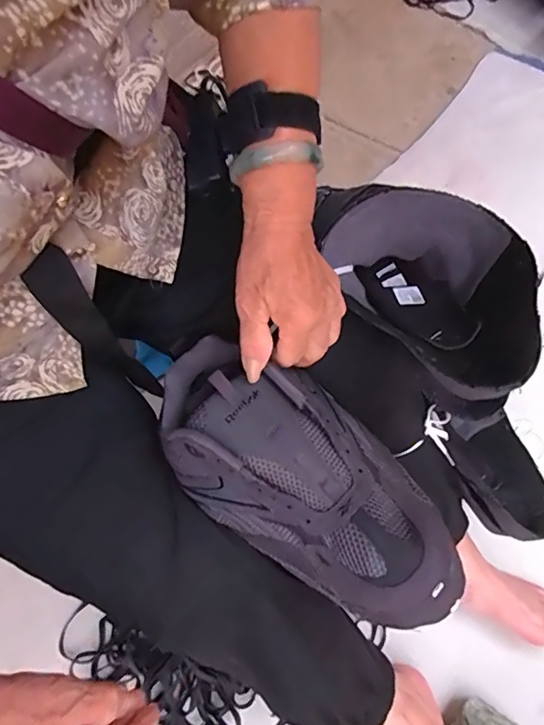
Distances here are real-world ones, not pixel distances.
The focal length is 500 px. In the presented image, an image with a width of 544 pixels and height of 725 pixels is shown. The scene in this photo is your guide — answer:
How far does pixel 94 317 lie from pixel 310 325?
15.1 cm

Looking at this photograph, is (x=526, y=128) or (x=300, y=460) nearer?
(x=300, y=460)

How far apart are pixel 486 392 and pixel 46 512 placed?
1.028 ft

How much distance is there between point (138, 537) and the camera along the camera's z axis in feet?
1.154

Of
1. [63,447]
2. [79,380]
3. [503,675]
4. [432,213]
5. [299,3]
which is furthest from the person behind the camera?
[503,675]

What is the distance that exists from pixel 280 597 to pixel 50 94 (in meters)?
0.371

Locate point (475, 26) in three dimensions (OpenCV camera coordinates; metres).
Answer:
(0.493, -0.814, 1.224)

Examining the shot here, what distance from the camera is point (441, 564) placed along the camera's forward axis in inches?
13.88

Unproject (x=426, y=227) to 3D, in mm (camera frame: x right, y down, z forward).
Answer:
(154, -135, 505)

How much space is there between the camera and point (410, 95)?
1.129 m

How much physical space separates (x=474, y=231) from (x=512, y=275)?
0.242 ft

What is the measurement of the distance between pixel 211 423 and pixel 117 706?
0.619 feet

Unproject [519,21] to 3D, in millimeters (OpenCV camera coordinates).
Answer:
(606, -834, 1237)

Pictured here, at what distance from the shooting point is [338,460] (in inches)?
14.27

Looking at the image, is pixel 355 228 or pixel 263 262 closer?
pixel 263 262

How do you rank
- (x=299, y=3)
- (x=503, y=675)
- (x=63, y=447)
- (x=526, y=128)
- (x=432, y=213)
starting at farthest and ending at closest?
(x=526, y=128) → (x=503, y=675) → (x=432, y=213) → (x=63, y=447) → (x=299, y=3)

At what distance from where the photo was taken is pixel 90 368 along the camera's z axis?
0.399m

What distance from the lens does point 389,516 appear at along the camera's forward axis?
1.161ft

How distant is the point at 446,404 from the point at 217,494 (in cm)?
28.0

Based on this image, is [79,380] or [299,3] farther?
[79,380]

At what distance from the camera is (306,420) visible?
0.368 metres

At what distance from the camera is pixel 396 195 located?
0.482 m

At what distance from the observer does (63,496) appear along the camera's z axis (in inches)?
13.61
